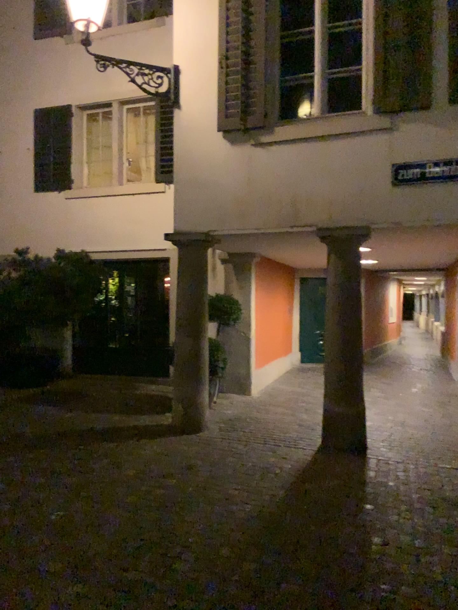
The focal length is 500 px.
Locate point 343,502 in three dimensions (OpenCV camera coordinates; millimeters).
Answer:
(850, 1506, 3707)

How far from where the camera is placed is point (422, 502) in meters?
3.73

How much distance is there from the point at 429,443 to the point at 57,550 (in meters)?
3.56

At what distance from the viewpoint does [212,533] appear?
3211mm

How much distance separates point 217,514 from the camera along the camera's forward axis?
3.48 meters

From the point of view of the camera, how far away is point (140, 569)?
2.80m

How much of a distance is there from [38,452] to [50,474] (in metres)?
0.52

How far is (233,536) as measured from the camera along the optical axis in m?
3.18

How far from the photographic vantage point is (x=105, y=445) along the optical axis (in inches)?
192

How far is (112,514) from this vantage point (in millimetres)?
3441

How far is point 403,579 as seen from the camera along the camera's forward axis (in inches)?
109

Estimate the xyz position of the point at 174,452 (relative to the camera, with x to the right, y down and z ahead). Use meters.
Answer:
(-0.51, 1.45, 4.74)

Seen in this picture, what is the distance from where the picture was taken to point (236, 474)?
4211 mm

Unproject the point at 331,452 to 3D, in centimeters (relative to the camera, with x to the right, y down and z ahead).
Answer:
(97, 145, 473)
